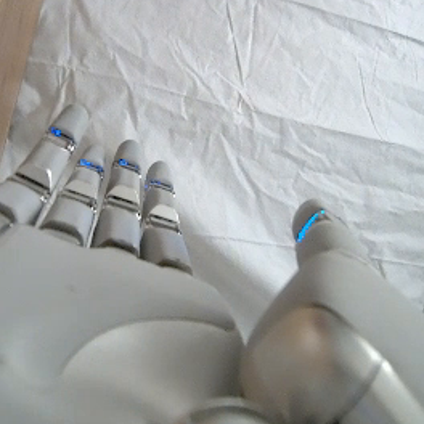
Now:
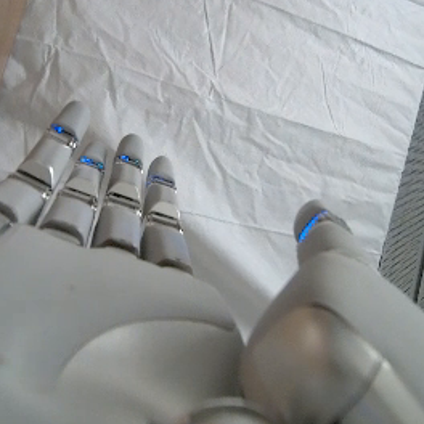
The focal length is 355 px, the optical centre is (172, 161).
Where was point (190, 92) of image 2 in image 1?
[216, 106]
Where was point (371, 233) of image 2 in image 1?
[420, 245]
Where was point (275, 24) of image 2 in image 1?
[306, 24]
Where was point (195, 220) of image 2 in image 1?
[227, 245]
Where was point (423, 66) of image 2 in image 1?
out of view
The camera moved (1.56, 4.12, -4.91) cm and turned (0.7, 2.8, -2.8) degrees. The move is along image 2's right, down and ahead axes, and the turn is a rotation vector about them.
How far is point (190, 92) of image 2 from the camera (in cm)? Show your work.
Match in image 1: (216, 106)
Lens distortion: small, but non-square pixels can throw off triangulation
Depth ≈ 64.8 cm
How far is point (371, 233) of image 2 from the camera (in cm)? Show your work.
Match in image 1: (420, 245)
Lens distortion: small, but non-square pixels can throw off triangulation
Depth ≈ 77.2 cm
